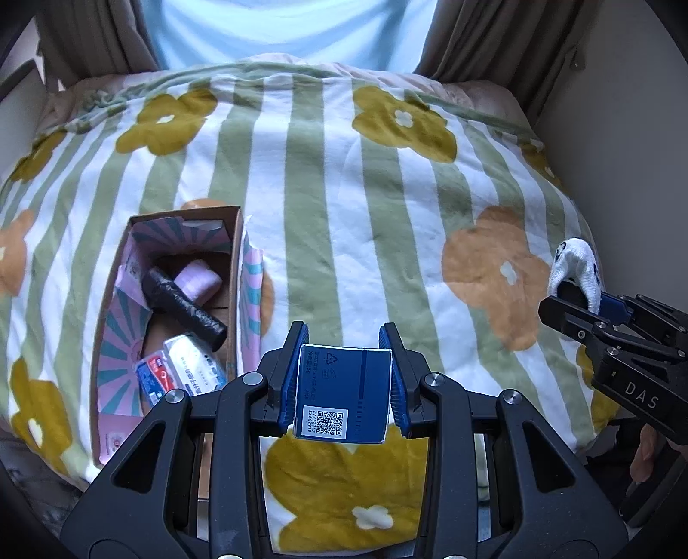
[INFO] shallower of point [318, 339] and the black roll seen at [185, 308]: the black roll seen at [185, 308]
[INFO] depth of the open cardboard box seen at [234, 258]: 29 cm
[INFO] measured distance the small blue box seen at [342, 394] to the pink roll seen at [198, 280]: 32 cm
